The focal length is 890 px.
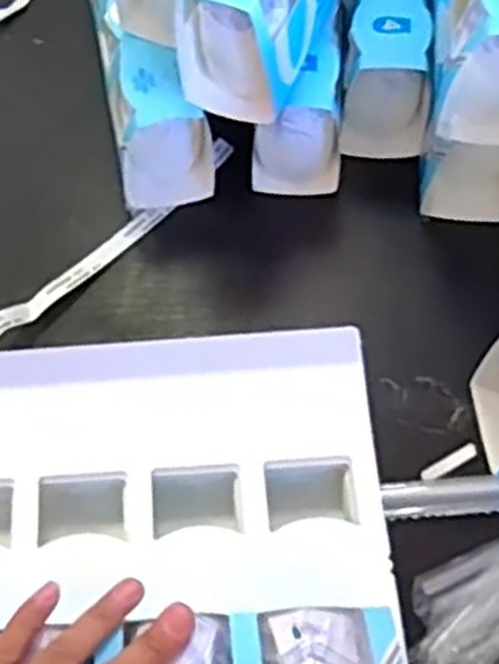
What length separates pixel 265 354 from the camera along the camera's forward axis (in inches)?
20.86

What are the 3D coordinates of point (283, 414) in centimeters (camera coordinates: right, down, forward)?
(1.9, 4.7, 52.7)

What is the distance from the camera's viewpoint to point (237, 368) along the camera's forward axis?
530mm

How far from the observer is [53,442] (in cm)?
51.7

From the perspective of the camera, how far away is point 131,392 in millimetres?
525

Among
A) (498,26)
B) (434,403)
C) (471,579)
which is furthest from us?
(434,403)

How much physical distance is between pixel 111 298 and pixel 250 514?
19.2 cm

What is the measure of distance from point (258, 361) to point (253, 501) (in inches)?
3.12

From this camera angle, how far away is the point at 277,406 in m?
0.527

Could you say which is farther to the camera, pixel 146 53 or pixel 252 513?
pixel 146 53

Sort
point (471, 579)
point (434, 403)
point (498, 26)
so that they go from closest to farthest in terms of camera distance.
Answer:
point (498, 26) < point (471, 579) < point (434, 403)

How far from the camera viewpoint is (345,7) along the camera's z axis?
25.23 inches

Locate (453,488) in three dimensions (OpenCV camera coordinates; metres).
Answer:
(0.123, 0.094, 0.559)

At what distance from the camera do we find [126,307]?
0.617m

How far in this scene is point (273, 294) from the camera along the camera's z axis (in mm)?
629

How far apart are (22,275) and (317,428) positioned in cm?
24.5

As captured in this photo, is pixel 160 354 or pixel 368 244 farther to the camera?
pixel 368 244

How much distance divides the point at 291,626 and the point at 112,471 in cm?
13.9

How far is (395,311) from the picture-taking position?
0.622 metres

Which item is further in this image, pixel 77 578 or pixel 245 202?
pixel 245 202

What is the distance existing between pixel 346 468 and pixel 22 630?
199 millimetres

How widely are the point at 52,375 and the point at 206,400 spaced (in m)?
0.092

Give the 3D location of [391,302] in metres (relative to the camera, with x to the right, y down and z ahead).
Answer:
(0.097, -0.021, 0.624)
